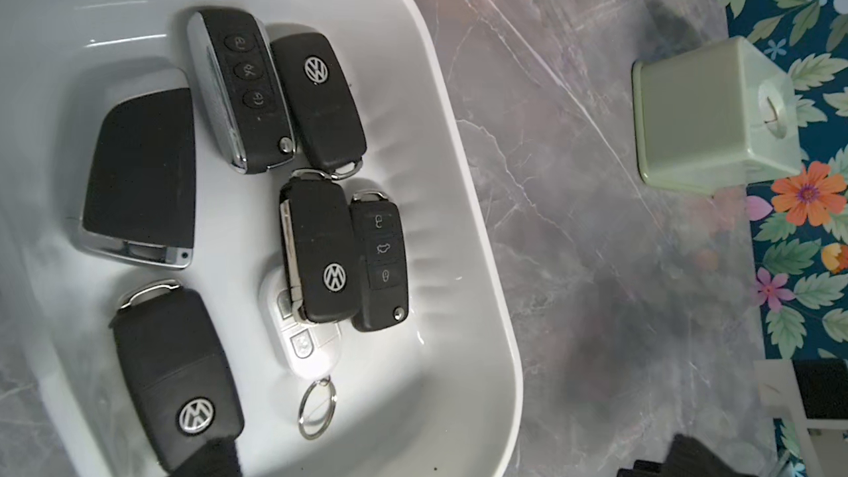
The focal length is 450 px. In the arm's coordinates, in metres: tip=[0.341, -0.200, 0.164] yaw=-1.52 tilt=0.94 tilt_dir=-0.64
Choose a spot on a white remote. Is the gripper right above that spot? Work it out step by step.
White remote: pixel (307, 341)
Going straight down, the gripper lands at: (252, 377)
Offset right in the image ≈ 0.020 m
Offset up in the image ≈ 0.015 m
Image right, in the arm's axes = (cos(yaw), sin(yaw)) = (cos(-1.52), sin(-1.52)) = (0.051, -0.999)
Image up, in the arm's axes = (-sin(yaw), cos(yaw)) = (0.999, 0.051)
Move = offset right × image right + offset up × image up = 0.020 × (0.051, -0.999) + 0.015 × (0.999, 0.051) = (0.016, -0.019) m
Target = tip + move = (0.341, -0.200) + (0.016, -0.019) = (0.357, -0.219) m
Distance to move = √(0.016² + (-0.019)²) = 0.025 m
Lined up (within 0.02 m)? 0.025 ≥ 0.02, so no
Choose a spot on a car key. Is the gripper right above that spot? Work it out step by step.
Car key: pixel (316, 87)
Going straight down, the gripper lands at: (252, 377)
Offset right in the image ≈ 0.013 m
Offset up in the image ≈ 0.130 m
Image right, in the arm's axes = (cos(yaw), sin(yaw)) = (cos(-1.52), sin(-1.52)) = (0.051, -0.999)
Image up, in the arm's axes = (-sin(yaw), cos(yaw)) = (0.999, 0.051)
Move = offset right × image right + offset up × image up = 0.013 × (0.051, -0.999) + 0.130 × (0.999, 0.051) = (0.131, -0.006) m
Target = tip + move = (0.341, -0.200) + (0.131, -0.006) = (0.472, -0.206) m
Distance to move = √(0.131² + (-0.006)²) = 0.131 m
Lined up (within 0.02 m)? 0.131 ≥ 0.02, so no
